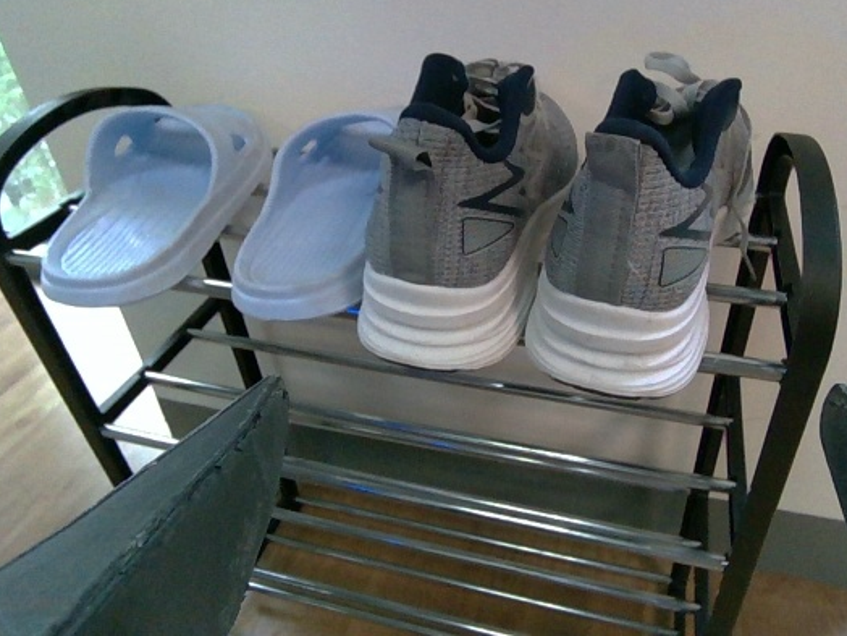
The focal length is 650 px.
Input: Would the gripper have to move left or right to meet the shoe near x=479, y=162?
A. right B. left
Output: B. left
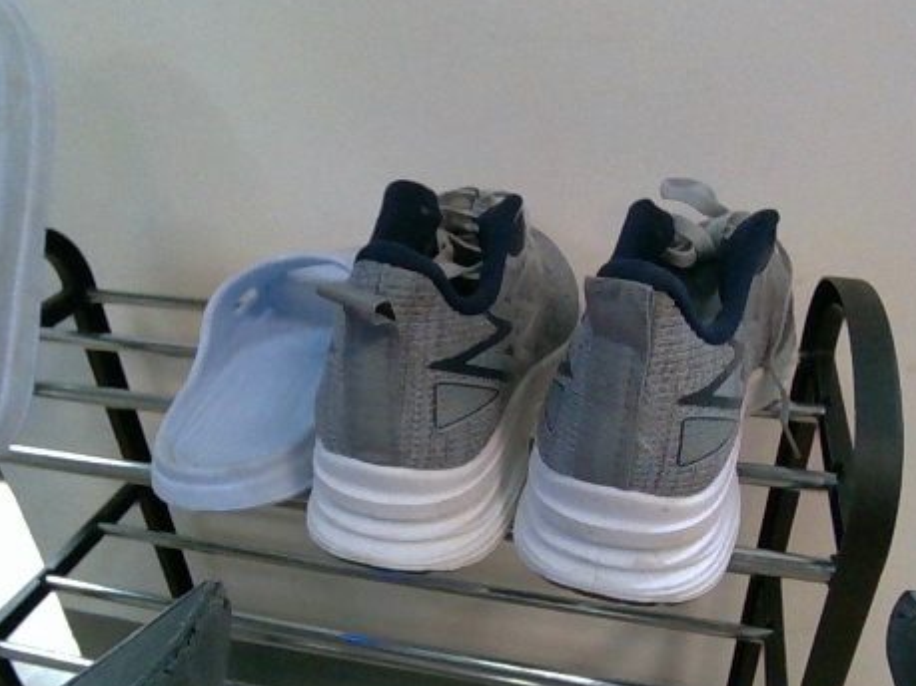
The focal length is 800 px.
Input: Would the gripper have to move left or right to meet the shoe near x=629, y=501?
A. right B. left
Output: A. right
